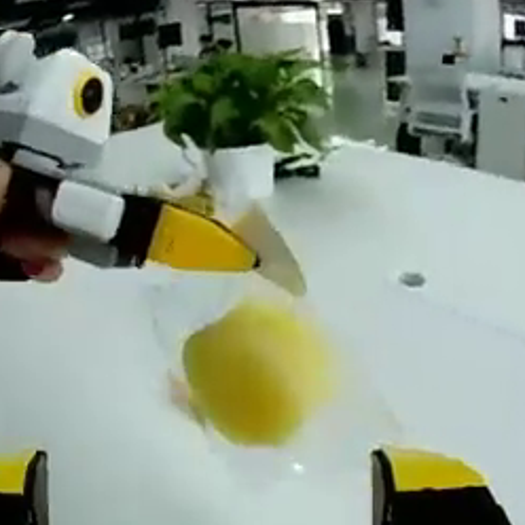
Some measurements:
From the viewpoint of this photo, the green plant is 82.0 cm away.
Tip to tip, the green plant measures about 35.1 cm.
